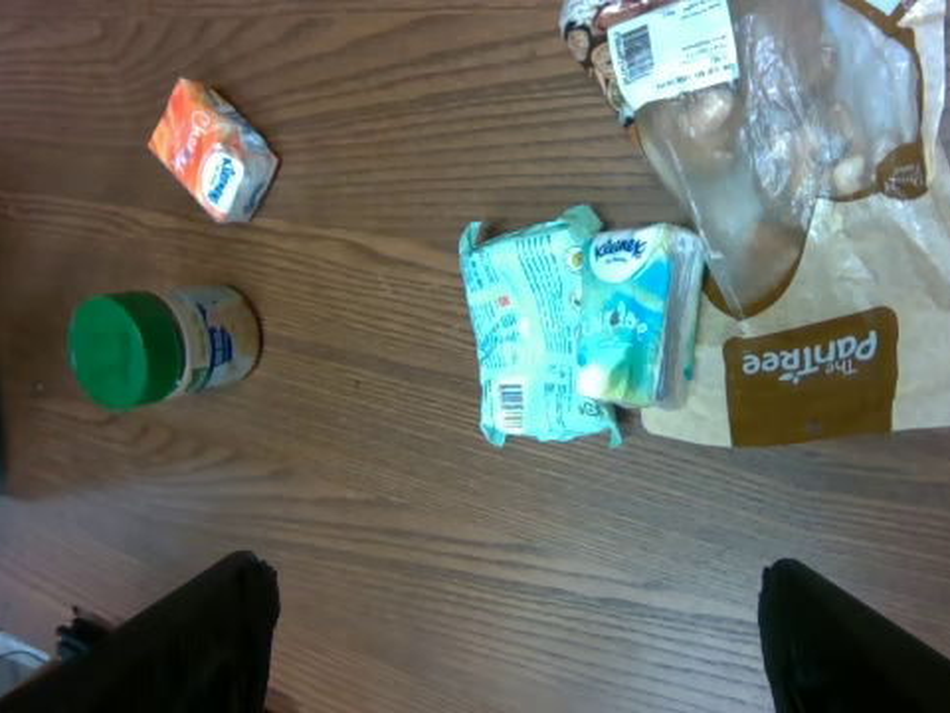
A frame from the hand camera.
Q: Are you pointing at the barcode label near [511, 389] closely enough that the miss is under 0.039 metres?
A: No.
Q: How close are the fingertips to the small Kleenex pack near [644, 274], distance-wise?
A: 0.18 metres.
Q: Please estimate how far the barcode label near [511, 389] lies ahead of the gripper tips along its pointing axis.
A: 0.22 metres.
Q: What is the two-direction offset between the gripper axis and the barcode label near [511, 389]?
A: 0.01 metres to the left / 0.08 metres down.
